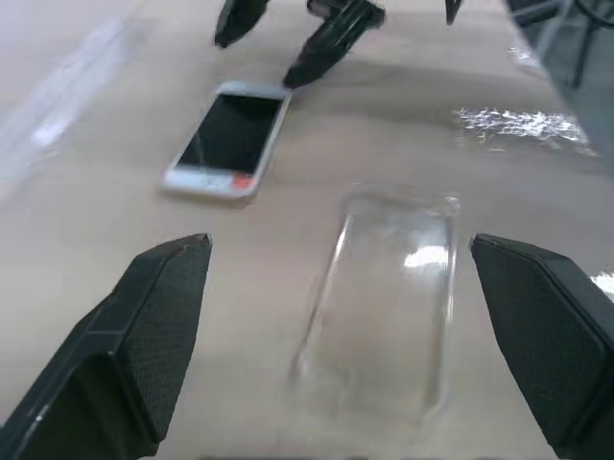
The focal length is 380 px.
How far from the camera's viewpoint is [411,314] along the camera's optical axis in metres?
0.164

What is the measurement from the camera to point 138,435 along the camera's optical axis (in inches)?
2.60

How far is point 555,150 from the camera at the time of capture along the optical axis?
0.242 m

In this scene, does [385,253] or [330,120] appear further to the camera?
[330,120]

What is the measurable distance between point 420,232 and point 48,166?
0.223 m

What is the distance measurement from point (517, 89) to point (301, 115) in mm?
172

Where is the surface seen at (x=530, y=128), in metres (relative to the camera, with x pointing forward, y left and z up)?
(0.257, -0.153, 0.070)

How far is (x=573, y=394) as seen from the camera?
63 mm

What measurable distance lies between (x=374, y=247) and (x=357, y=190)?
0.136 ft

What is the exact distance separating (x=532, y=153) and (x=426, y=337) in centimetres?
15.7

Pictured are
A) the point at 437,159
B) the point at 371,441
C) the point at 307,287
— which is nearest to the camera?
the point at 371,441

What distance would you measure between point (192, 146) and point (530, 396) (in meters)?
0.218

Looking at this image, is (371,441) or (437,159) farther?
(437,159)

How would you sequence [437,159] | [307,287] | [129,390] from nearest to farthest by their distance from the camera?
[129,390] → [307,287] → [437,159]

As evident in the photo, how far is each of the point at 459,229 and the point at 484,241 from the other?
4.20 inches

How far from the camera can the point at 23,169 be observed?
22.6cm

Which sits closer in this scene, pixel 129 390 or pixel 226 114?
pixel 129 390

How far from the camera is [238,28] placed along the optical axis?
0.897ft

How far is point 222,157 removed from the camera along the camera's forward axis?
230 millimetres

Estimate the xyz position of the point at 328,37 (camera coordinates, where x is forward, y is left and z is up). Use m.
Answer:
(0.249, -0.014, 0.129)

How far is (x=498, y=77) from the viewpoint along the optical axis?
30.1 cm

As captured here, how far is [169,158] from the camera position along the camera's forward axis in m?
0.232

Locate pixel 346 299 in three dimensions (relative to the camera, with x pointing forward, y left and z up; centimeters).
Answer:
(16.9, -1.8, -3.1)
